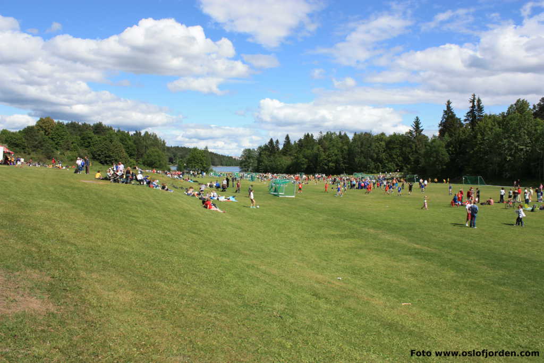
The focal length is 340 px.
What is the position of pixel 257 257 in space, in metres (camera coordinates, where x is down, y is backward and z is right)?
(3.06, -13.77, -0.57)

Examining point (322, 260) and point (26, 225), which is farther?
point (322, 260)

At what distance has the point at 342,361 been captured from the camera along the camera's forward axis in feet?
22.6

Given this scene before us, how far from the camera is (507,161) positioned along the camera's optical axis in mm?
69688

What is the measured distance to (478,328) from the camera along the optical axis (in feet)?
29.6

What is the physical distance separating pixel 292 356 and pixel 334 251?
10.3 metres

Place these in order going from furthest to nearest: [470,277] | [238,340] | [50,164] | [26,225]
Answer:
1. [50,164]
2. [470,277]
3. [26,225]
4. [238,340]

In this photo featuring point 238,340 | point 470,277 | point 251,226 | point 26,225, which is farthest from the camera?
point 251,226

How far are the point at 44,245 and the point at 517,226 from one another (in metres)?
26.6

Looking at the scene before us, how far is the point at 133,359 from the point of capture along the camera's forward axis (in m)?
5.70

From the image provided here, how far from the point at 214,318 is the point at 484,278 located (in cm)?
1065

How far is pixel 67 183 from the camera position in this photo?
1908 cm

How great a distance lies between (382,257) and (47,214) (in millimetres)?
13940

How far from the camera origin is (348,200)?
40094mm

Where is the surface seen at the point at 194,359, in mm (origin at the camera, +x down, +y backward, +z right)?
(3123, -5988, -1357)

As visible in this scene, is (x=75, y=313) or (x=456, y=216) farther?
(x=456, y=216)

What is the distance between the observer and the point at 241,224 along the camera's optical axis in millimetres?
20922

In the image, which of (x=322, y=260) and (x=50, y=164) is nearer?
(x=322, y=260)

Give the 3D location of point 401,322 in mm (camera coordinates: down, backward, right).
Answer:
(3771, -9141, 3479)

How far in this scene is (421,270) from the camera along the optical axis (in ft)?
45.8

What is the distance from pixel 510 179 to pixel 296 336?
78.4m

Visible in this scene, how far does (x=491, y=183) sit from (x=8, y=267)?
81.8m

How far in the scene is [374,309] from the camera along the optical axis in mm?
9797
